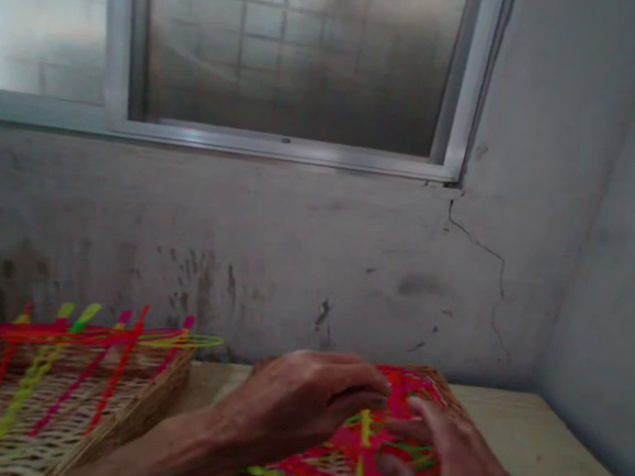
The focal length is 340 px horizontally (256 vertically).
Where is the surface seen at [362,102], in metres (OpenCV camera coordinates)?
(0.100, -0.369, 0.741)

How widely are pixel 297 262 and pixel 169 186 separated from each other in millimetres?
287

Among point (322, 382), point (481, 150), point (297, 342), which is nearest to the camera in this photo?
point (322, 382)

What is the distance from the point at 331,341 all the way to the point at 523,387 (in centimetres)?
46.6

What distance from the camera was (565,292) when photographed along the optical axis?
0.640 meters

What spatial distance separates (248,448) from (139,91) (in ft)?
2.747

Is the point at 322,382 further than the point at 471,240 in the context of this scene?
No

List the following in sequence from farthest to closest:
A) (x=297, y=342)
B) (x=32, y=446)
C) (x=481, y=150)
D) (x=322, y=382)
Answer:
(x=297, y=342) > (x=481, y=150) > (x=32, y=446) > (x=322, y=382)

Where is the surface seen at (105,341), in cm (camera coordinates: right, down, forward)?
(-31.2, 21.1, 56.8)

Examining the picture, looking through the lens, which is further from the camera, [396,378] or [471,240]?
[471,240]

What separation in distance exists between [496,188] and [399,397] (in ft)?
1.709

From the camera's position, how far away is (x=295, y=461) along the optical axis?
0.409 m

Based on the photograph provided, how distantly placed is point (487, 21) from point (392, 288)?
2.260 feet

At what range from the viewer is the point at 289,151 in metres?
0.696

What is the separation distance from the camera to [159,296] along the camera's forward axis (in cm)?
72.9

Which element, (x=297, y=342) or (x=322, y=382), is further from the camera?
(x=297, y=342)

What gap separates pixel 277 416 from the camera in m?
0.180

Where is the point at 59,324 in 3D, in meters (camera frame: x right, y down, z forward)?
(-0.407, 0.191, 0.626)

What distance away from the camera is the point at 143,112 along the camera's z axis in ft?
2.551

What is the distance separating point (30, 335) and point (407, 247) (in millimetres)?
647

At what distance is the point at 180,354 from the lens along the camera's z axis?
1.921 feet

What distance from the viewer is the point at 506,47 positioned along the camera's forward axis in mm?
611

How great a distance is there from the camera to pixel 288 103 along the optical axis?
75.4 centimetres
